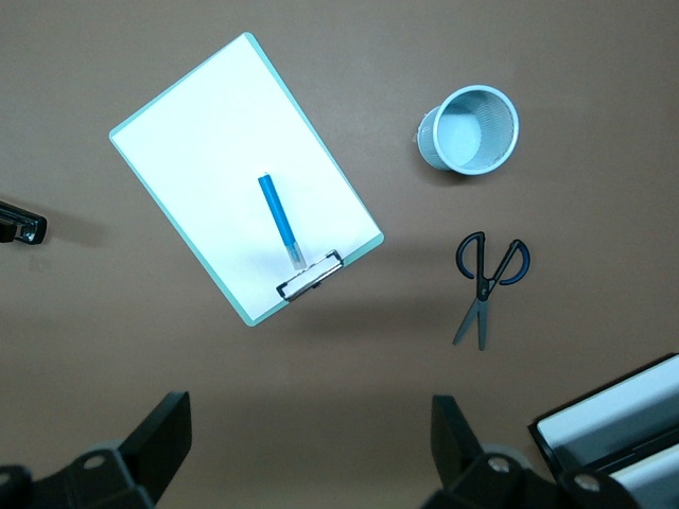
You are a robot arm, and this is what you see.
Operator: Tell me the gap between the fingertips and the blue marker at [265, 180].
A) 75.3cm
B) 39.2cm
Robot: B
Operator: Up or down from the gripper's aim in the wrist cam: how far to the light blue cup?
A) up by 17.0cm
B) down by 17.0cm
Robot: A
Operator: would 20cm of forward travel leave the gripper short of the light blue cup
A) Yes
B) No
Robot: A
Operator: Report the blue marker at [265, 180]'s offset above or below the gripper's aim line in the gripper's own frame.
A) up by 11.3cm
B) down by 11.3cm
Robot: A
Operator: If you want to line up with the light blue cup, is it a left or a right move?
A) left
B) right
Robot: B
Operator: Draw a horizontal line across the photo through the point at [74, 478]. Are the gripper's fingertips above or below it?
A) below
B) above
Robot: B
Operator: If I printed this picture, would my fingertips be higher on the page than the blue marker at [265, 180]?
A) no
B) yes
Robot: A
